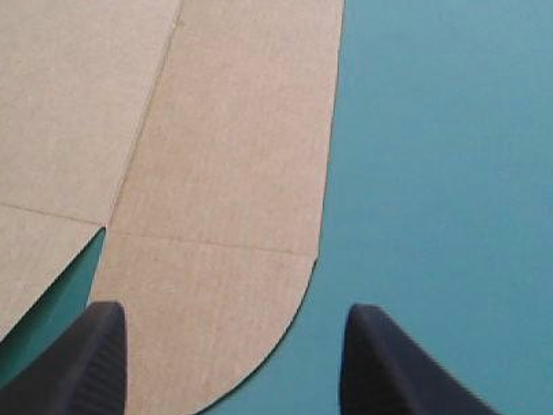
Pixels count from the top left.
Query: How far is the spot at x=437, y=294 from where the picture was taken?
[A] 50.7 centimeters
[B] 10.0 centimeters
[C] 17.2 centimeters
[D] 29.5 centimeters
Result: [D] 29.5 centimeters
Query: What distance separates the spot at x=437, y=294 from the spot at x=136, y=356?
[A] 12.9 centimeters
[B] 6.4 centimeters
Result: [A] 12.9 centimeters
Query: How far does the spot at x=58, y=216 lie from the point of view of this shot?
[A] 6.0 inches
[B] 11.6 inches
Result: [B] 11.6 inches
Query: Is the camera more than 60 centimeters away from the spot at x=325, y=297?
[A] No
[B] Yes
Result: [A] No
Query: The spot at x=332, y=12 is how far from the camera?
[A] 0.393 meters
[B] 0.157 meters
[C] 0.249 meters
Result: [A] 0.393 meters
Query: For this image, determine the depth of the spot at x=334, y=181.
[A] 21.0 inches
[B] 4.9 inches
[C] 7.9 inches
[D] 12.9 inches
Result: [D] 12.9 inches
